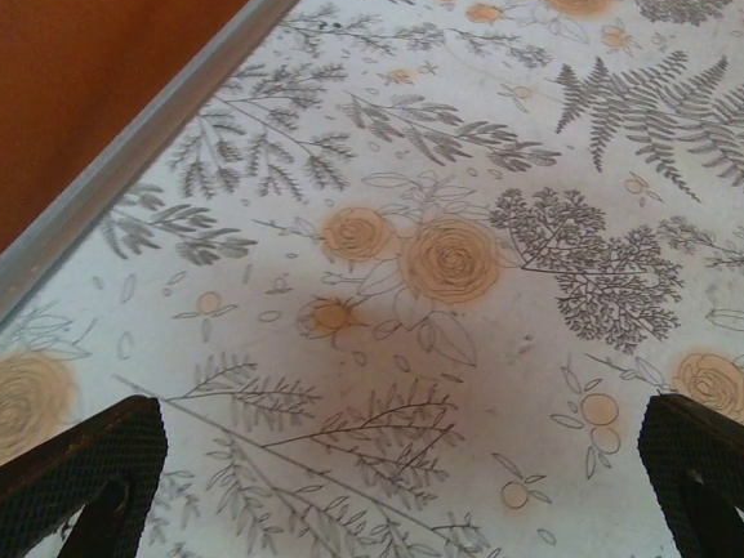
| wrist-cam TCP alignment to the metal rail at pixel column 134, row 152 | 13.5 centimeters to the left, 0.2 centimeters up |
| remaining stroke from fingertips to the metal rail at pixel column 134, row 152 | 17.7 centimeters |
